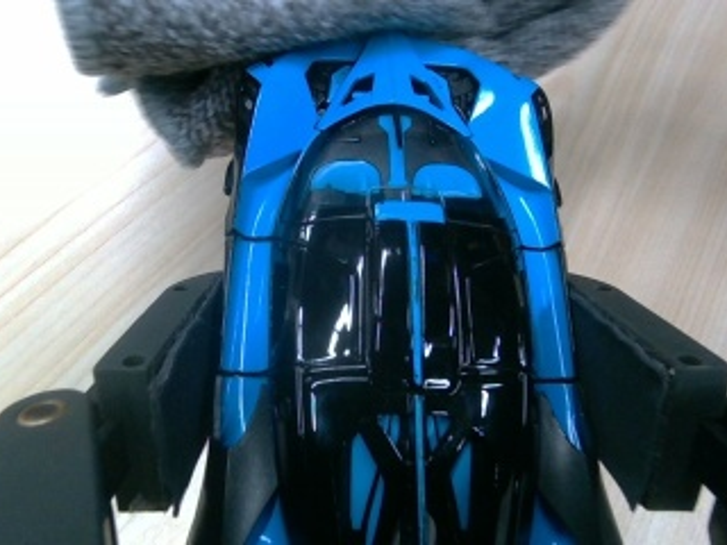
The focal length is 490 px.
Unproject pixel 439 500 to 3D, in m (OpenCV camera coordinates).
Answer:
(0.011, 0.033, 0.072)

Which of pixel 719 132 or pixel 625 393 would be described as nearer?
pixel 625 393

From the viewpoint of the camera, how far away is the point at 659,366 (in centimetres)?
6.5

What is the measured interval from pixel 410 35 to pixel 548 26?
43 mm

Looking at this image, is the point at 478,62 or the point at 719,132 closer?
the point at 478,62

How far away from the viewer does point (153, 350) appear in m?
0.07

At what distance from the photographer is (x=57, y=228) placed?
0.18 metres

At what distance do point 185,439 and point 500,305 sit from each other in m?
0.05

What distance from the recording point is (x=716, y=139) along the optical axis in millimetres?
232

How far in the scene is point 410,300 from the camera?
7.6 cm

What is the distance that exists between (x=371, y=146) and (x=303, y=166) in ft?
0.04

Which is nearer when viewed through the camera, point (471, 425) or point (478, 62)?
point (471, 425)

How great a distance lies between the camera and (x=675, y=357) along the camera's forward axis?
0.07m

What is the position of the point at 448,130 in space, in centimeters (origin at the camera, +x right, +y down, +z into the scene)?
(1.6, -2.6, 9.2)

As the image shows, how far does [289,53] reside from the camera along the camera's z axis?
0.10 m

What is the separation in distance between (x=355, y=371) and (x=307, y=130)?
0.148ft

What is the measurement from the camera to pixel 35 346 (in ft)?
0.53

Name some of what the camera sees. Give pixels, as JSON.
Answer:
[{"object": "grey terry cloth", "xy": [305, 19]}]
